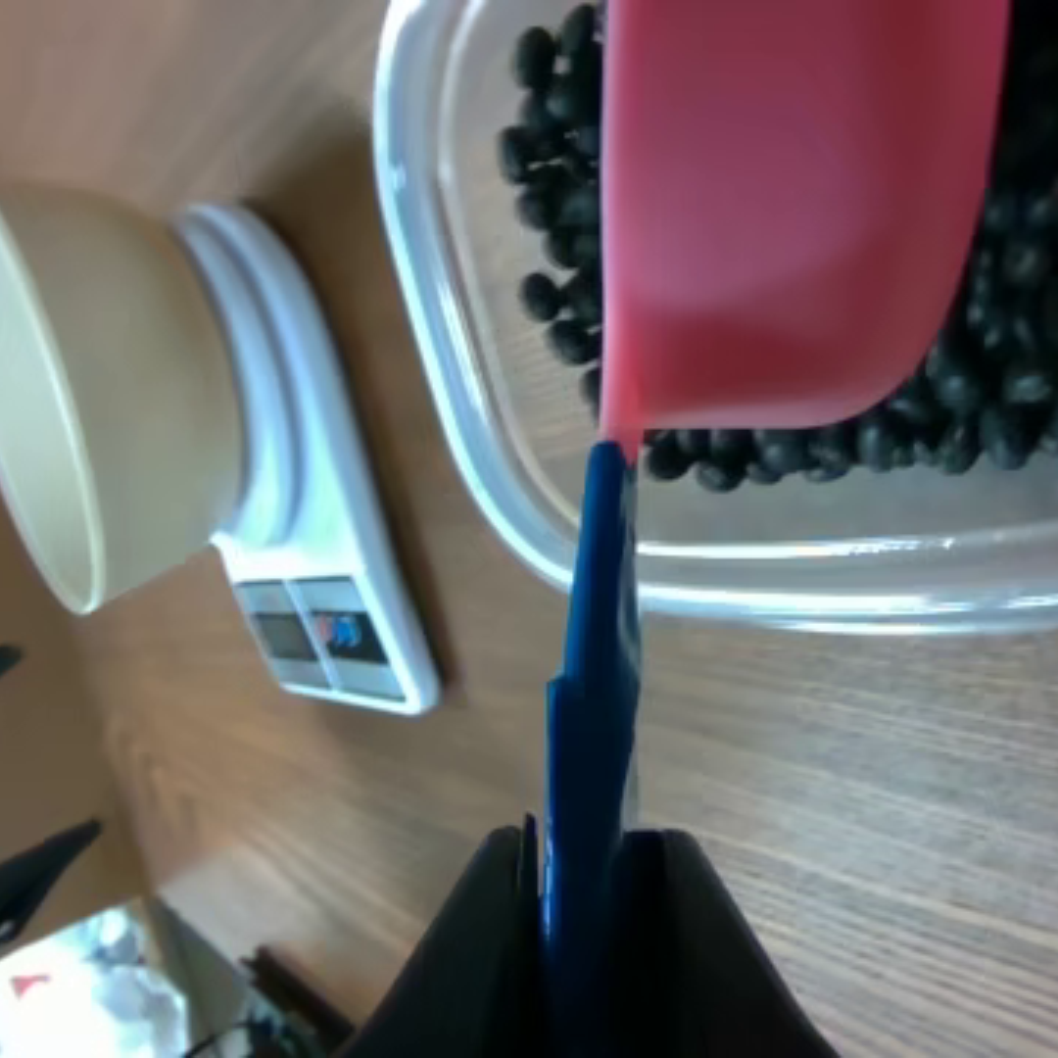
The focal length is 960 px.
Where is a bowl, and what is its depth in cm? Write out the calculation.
Location: (74, 307)
Endpoints: (27, 187), (169, 567)
Apparent span = √((169 − 27)² + (567 − 187)²) = 406 px
True span ≈ 13.7 cm
Depth = focal length × true span ÷ apparent span = 960 × 13.7 ÷ 406 = 32.4 cm
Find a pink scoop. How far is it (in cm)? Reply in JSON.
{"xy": [721, 254], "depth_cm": 10.5}
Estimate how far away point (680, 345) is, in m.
0.108
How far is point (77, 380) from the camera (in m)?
0.296
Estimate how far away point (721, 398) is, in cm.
11.0
